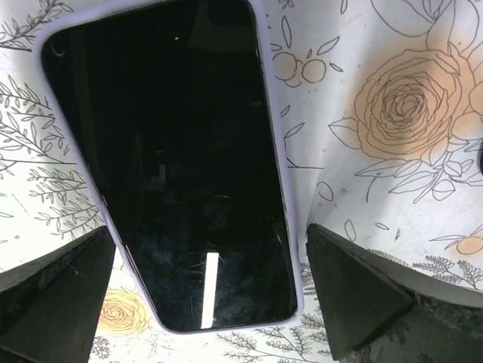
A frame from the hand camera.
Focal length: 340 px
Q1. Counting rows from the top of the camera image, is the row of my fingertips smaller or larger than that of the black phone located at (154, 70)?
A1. larger

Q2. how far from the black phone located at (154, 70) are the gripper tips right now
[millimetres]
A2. approx. 72 millimetres

